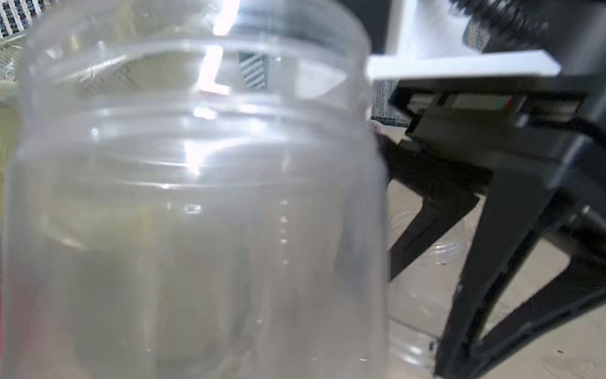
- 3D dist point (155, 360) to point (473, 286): 13.5 cm
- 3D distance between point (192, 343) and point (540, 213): 13.1 cm
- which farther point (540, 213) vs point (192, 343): Point (540, 213)
